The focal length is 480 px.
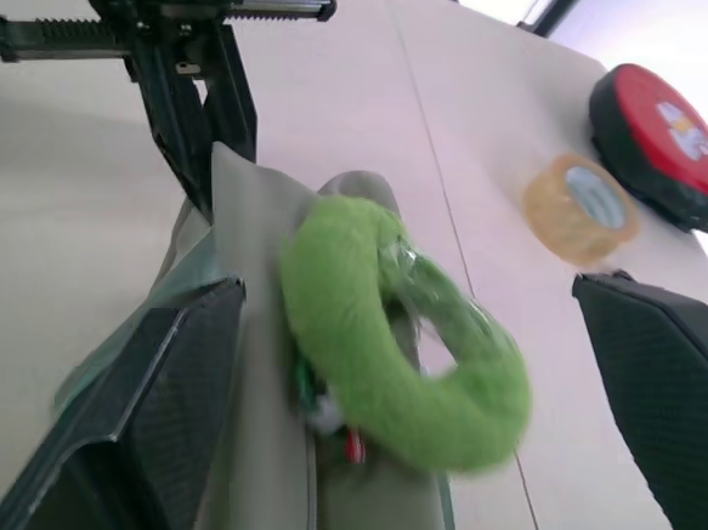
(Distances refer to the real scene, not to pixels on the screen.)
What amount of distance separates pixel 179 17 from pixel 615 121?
0.548 m

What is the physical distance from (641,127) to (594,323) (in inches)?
21.56

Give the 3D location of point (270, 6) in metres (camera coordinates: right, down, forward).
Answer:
(-0.032, -0.100, 0.185)

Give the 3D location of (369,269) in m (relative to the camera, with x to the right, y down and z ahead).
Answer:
(0.004, 0.001, 0.118)

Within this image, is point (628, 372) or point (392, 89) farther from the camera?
point (392, 89)

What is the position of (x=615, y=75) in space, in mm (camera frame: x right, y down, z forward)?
(317, -230, 577)

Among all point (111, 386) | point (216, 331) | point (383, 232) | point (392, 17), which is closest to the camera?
point (111, 386)

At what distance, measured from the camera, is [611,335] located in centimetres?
8.6

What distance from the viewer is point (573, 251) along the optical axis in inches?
17.25

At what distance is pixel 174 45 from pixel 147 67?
1.4 centimetres

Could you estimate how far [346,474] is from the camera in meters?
0.111

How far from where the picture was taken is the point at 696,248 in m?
0.581

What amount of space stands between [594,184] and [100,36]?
0.442 m

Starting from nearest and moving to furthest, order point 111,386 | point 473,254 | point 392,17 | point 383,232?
point 111,386 < point 383,232 < point 473,254 < point 392,17

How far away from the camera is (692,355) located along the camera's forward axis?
0.212ft

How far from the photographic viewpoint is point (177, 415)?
0.224ft

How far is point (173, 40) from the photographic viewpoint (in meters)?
0.169

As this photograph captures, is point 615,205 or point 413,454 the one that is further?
point 615,205

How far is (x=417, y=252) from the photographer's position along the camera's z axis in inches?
5.27

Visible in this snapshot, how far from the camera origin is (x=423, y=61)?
0.523m

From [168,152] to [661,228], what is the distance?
23.23 inches

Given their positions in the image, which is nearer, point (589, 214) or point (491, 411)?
point (491, 411)
